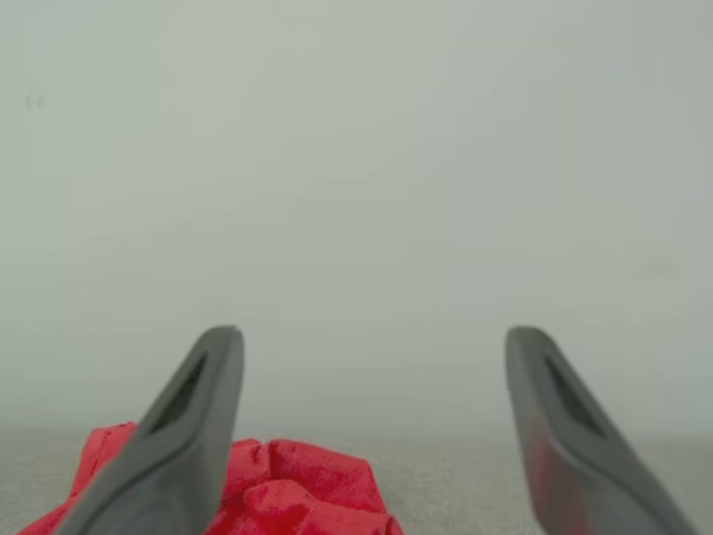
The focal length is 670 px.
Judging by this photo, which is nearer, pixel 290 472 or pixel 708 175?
pixel 290 472

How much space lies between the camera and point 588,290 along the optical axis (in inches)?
22.44

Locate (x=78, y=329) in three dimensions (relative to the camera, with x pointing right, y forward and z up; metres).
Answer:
(-0.291, 0.686, -0.065)

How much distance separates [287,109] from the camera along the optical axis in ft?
1.877

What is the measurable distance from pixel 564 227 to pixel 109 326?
45.7 cm

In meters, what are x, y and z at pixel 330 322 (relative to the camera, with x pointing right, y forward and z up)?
(-0.025, 0.627, -0.052)

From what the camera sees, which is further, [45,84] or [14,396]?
[14,396]

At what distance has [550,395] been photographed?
0.091 m

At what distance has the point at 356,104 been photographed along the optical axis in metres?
0.559

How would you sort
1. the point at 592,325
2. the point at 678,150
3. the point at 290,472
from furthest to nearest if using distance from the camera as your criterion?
the point at 592,325 → the point at 678,150 → the point at 290,472

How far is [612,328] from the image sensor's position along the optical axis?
57.7 cm

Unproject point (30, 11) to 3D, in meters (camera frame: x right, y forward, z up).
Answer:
(-0.288, 0.589, 0.226)

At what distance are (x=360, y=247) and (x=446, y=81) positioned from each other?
0.525ft

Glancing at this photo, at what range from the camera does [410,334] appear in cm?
61.5

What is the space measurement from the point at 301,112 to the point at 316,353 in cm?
22.8

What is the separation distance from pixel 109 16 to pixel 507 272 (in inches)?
16.13

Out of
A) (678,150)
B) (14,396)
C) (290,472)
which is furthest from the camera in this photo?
(14,396)

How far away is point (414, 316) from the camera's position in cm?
60.9

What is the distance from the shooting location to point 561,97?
527mm

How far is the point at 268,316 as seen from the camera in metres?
0.637

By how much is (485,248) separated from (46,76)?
0.425 metres

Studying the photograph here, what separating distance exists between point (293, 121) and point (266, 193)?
2.71 inches

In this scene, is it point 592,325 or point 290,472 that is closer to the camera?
point 290,472
